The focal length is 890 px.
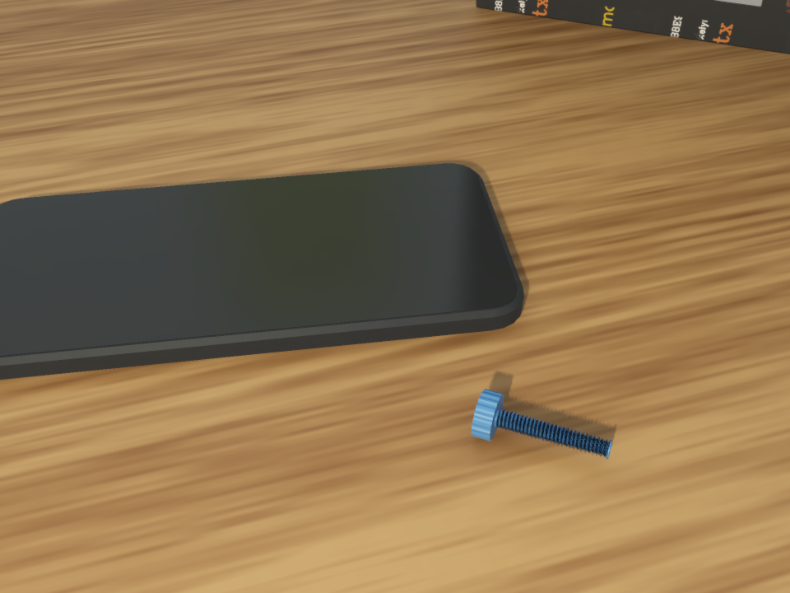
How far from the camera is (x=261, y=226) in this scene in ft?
0.90

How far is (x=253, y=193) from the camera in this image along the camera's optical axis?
0.949ft

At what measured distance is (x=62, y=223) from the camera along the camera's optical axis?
0.28 m

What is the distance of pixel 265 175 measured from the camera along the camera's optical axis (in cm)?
31.2

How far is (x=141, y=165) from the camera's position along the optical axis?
1.041ft

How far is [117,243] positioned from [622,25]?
0.810 feet

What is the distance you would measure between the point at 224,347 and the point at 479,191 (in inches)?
3.94

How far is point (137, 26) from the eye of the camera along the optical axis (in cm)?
40.5

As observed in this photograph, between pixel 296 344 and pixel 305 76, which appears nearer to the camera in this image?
pixel 296 344

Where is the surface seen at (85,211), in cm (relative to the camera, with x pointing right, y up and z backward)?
(-9.8, 2.7, -28.3)

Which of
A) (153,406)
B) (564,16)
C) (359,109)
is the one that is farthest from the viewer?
(564,16)

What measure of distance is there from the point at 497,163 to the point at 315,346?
0.11 meters

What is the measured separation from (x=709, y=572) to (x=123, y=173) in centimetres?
22.8

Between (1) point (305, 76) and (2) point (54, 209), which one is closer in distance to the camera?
(2) point (54, 209)

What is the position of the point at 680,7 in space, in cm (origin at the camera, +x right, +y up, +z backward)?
(12.2, 12.4, -38.2)

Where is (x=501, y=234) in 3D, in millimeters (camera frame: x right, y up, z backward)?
(33, 19, -273)

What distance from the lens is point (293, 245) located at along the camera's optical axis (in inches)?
10.55

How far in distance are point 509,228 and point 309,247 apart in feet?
0.22

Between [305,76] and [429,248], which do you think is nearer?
[429,248]

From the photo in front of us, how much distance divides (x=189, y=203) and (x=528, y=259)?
0.11 m

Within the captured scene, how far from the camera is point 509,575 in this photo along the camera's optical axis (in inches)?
7.60

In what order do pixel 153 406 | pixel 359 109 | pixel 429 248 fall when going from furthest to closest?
pixel 359 109 → pixel 429 248 → pixel 153 406

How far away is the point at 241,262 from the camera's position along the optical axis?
26.2 centimetres
